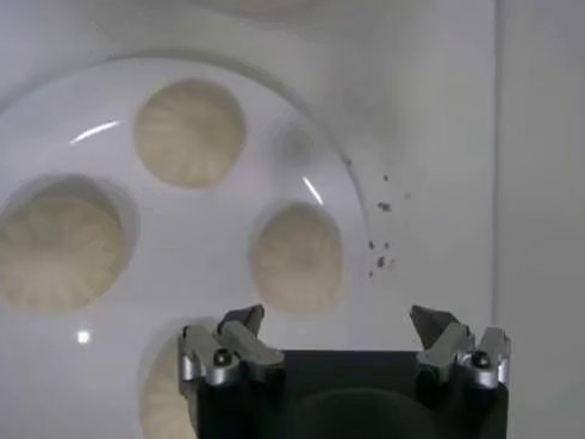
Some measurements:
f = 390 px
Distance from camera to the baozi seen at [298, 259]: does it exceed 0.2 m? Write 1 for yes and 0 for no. 1
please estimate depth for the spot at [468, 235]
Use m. 0.417 m
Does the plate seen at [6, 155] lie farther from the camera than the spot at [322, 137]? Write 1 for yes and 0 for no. 0
